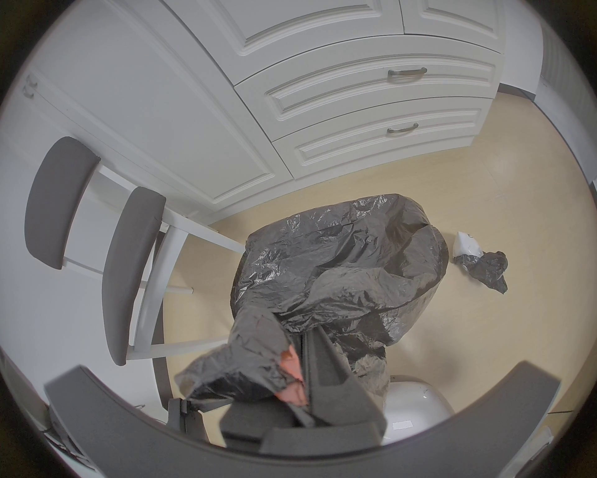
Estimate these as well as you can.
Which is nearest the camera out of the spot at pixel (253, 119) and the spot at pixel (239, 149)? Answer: the spot at pixel (253, 119)
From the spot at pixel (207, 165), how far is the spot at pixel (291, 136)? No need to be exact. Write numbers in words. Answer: eleven inches
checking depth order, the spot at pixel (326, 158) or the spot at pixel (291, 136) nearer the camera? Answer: the spot at pixel (291, 136)
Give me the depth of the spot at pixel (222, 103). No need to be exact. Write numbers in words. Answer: eleven inches
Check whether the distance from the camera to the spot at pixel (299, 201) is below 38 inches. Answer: yes
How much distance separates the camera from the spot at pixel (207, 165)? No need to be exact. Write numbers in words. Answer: eighteen inches
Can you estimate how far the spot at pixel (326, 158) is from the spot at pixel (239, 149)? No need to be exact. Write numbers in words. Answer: eleven inches
